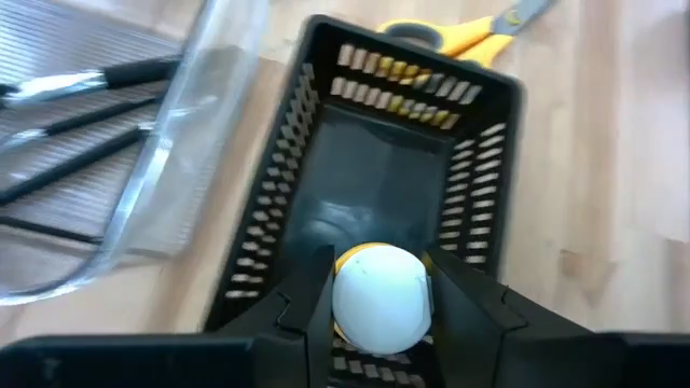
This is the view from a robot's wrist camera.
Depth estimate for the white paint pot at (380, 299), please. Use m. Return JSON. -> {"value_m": 0.089}
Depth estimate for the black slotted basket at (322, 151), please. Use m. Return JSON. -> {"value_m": 0.205}
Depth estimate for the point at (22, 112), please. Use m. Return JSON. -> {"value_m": 0.181}
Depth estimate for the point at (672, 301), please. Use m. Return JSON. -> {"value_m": 0.218}
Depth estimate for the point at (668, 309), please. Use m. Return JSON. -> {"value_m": 0.217}
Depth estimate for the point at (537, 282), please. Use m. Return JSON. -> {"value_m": 0.208}
